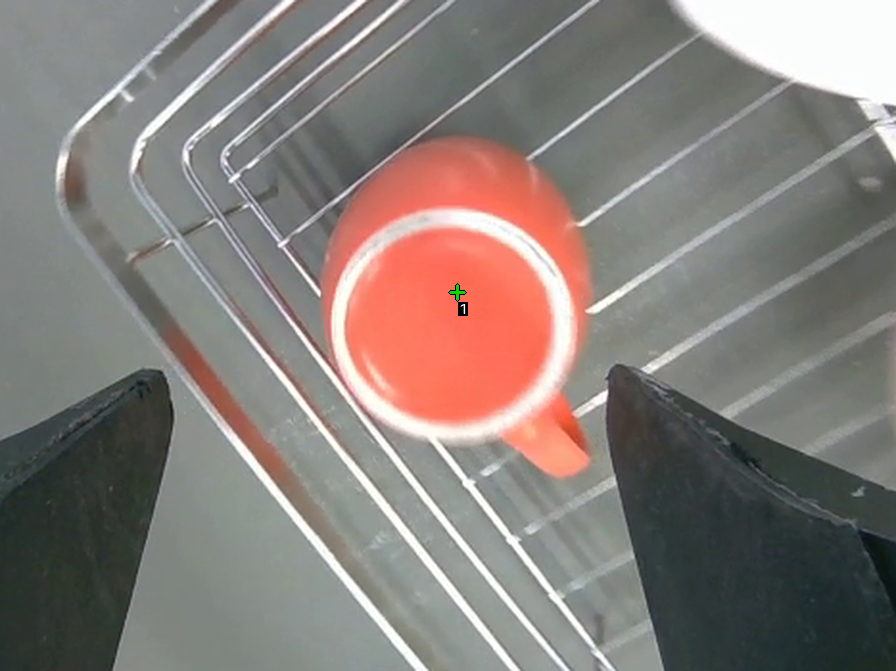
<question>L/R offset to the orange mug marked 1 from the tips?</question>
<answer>1.7 cm to the right.</answer>
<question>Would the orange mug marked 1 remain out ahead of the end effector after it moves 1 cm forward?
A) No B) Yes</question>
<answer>B</answer>
